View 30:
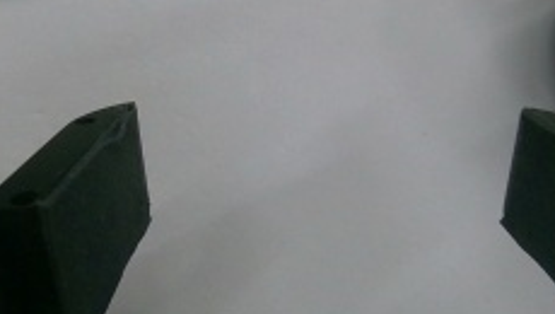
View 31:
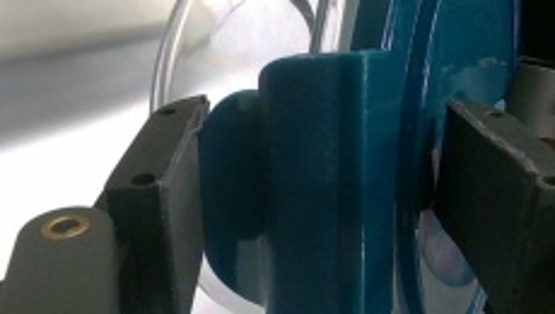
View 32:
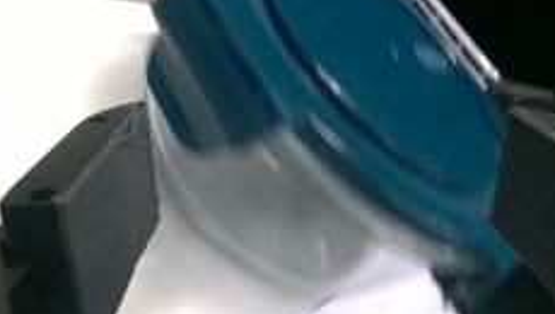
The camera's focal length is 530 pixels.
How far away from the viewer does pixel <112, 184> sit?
3.5 inches
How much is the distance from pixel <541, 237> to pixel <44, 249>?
3.3 inches
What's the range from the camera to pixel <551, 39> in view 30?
8.2 inches
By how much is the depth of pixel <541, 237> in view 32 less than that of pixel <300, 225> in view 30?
2.1 inches
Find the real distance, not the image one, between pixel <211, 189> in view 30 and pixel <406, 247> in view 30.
2.3 inches
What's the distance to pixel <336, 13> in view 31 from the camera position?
3.9 inches
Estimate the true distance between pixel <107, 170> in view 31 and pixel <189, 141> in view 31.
8.3 inches
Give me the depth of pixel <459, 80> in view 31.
6.0 inches
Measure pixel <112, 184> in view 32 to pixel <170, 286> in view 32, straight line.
12.2 inches
